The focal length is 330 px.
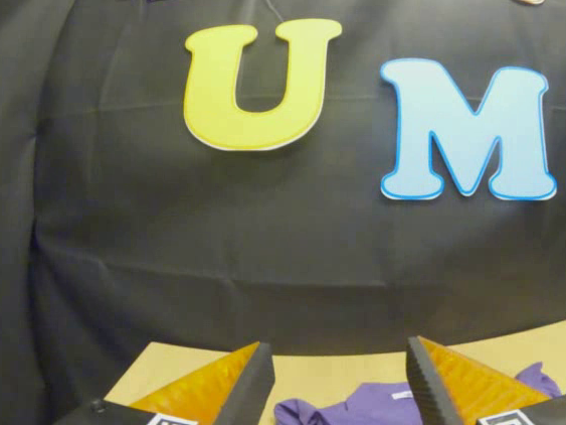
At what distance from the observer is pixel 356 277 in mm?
634

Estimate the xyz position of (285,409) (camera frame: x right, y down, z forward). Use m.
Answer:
(-0.014, 0.375, 0.450)

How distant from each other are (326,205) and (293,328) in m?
0.315

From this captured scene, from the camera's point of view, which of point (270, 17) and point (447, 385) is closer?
point (447, 385)

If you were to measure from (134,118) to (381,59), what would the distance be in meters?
0.610

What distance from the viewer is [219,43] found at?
0.669 m

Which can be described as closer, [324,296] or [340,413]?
[340,413]

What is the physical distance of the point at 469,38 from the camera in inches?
21.79

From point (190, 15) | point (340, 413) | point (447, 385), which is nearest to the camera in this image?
point (447, 385)

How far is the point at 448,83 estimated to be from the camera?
557 mm

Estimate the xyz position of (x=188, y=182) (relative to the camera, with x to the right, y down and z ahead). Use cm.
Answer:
(-21.3, -7.2, 69.6)

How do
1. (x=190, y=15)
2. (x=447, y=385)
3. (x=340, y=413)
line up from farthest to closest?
(x=190, y=15), (x=340, y=413), (x=447, y=385)

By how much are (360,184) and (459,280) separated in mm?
319

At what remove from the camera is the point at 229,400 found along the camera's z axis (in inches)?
3.56

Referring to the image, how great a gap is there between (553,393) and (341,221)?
588 mm

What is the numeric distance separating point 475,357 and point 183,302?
2.233 ft

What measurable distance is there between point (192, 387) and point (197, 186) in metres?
0.628

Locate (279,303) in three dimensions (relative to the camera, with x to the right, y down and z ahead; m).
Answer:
(-0.012, 0.222, 0.669)

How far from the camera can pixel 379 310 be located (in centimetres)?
63.4

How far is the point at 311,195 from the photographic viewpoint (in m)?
0.636

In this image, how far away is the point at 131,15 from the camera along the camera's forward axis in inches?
28.62

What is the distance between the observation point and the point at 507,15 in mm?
519
